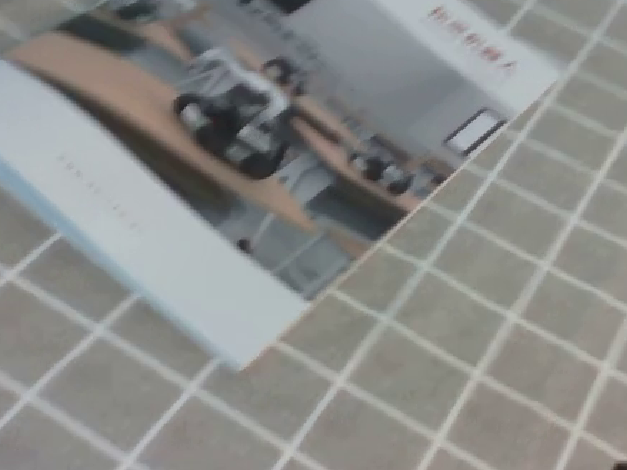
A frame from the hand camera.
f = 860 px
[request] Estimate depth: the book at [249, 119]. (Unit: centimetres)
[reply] ~44.9 centimetres.
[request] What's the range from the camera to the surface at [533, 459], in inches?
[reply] ~14.2 inches.
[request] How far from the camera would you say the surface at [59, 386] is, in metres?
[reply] ~0.348 metres.
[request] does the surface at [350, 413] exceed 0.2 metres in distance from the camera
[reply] Yes.
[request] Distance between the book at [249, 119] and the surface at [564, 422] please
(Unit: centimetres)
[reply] ~21.4 centimetres.
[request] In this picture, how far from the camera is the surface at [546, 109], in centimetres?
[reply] ~51.3 centimetres.
